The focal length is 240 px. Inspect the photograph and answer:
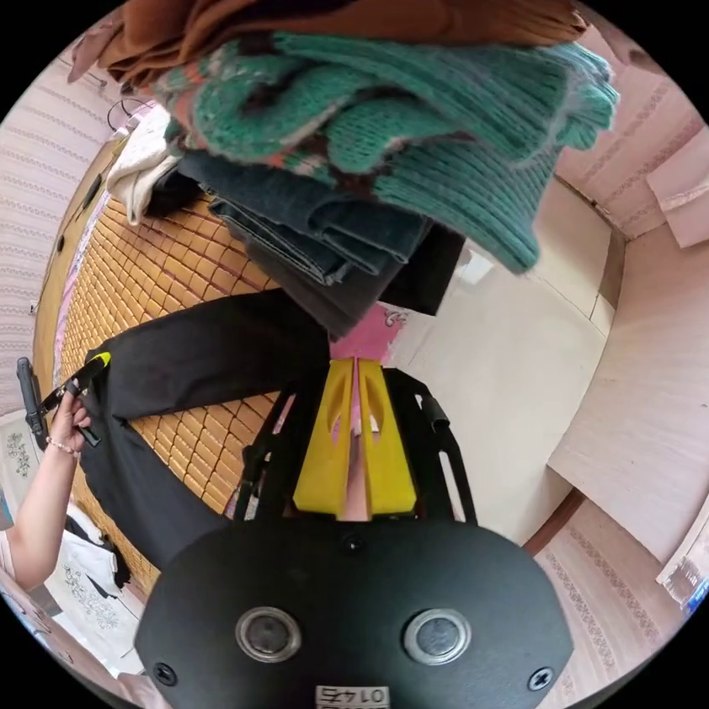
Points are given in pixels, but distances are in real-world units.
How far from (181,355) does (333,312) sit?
0.22 meters

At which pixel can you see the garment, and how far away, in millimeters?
(203, 352), 241 millimeters

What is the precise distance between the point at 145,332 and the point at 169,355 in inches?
2.37

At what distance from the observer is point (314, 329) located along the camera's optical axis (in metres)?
0.23

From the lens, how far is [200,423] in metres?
0.25

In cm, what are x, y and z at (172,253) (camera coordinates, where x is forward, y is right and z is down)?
(25.3, -25.1, -14.1)

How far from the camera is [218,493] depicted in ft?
0.82

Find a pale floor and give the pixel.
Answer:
[506,352]

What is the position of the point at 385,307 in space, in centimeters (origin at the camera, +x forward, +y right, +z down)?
(23.6, 3.1, -4.7)

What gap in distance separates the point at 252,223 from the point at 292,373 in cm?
14.5

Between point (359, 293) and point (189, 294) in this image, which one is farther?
point (189, 294)

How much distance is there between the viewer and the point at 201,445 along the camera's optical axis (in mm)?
253

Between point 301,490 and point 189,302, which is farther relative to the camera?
point 189,302

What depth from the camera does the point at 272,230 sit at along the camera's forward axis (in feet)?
0.42

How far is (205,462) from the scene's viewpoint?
0.25 metres

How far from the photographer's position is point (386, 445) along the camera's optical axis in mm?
73

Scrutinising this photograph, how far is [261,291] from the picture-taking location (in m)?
0.23

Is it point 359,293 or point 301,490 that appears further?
point 359,293

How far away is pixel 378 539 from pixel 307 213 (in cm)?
12.5
